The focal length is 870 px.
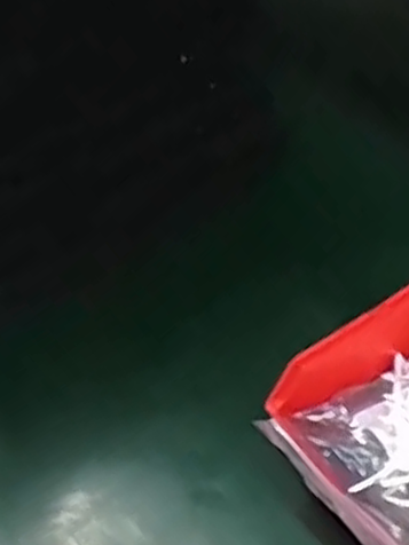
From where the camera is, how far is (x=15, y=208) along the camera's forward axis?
0.563m

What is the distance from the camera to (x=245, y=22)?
2.120 feet

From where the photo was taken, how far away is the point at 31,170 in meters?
0.540

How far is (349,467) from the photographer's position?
393 mm

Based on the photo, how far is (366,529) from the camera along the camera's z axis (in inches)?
13.71

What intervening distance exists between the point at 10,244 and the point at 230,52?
20.6cm

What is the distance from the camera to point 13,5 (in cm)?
49.7

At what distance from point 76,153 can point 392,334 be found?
0.787 feet

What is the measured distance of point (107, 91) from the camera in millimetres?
558

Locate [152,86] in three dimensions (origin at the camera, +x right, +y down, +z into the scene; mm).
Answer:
(-32, -118, 581)

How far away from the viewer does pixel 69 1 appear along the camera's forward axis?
1.702 ft

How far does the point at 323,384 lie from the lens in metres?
0.432

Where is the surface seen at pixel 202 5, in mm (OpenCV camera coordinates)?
(0, -169, 577)

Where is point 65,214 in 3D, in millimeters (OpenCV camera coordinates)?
(-93, -38, 605)
